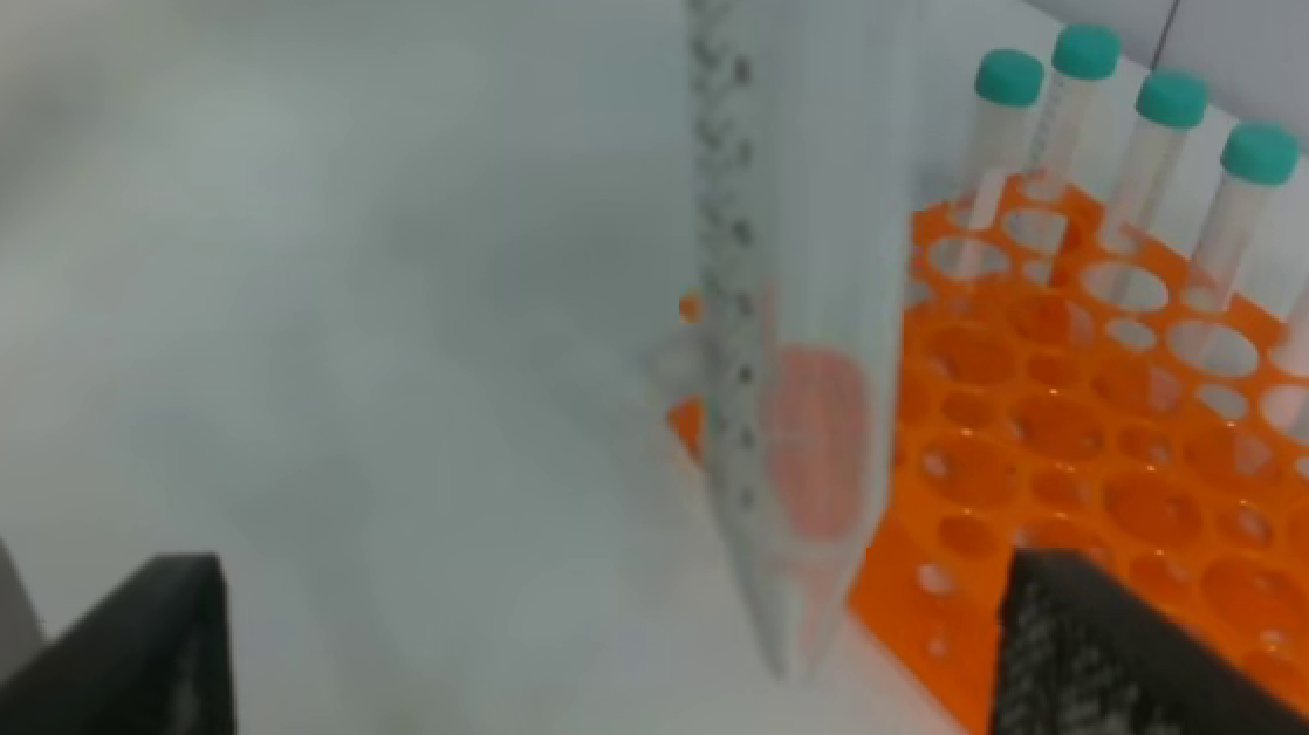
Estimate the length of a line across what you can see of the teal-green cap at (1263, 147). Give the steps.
Real span ≈ 1.9 cm
Edge pixels: (1252, 182), (1271, 124)
Span in pixels = √((1271 - 1252)² + (182 - 124)²) = 61 px
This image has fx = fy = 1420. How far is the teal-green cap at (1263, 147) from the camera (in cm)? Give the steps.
Depth = focal length · real span / span in pixels = 1420 · 1.9 / 61 = 44.2 cm
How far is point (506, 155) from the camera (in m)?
0.608
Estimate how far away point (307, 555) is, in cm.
43.3
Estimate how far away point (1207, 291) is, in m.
0.462
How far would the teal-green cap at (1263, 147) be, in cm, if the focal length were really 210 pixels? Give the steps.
Depth = focal length · real span / span in pixels = 210 · 1.9 / 61 = 6.5 cm
